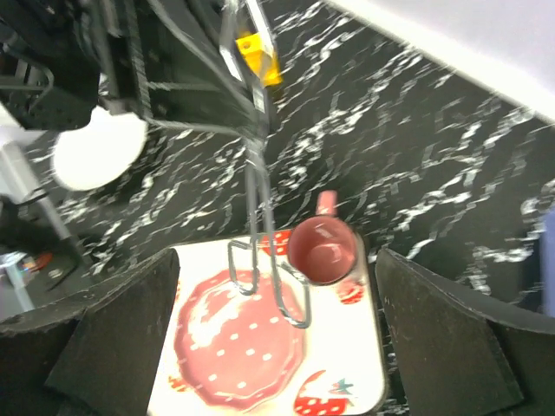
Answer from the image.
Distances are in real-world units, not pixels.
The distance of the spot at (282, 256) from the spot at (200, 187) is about 0.206 m.
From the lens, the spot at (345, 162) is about 0.571 m away.
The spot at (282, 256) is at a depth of 0.534 m.
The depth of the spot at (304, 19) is 0.711 m.
